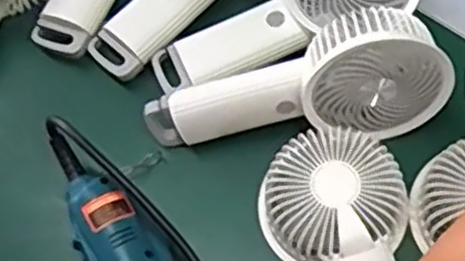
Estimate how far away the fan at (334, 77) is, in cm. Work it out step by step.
Opposite edges: (167, 147), (428, 30)
True size ≈ 17.8 cm
Apparent size = sqrt((428 - 167)^2 + (147 - 30)^2) = 286 px
Focal length ≈ 710 px
Distance from the camera = focal length * true size / apparent size = 710 * 17.8 / 286 = 44.2 cm
